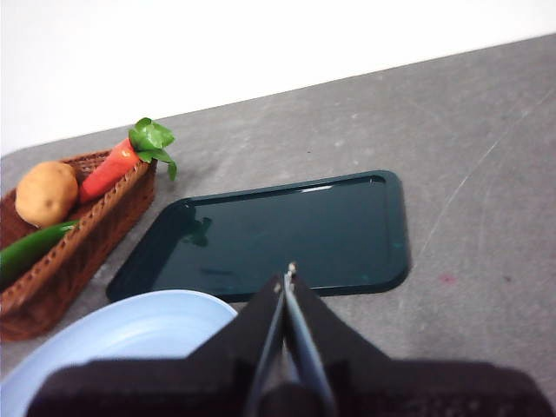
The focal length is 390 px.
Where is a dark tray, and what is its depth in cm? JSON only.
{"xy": [287, 235], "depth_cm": 36.1}
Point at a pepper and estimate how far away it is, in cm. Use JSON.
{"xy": [35, 246], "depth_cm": 41.8}
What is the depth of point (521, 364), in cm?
21.3
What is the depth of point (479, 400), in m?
0.053
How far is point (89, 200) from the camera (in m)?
0.505
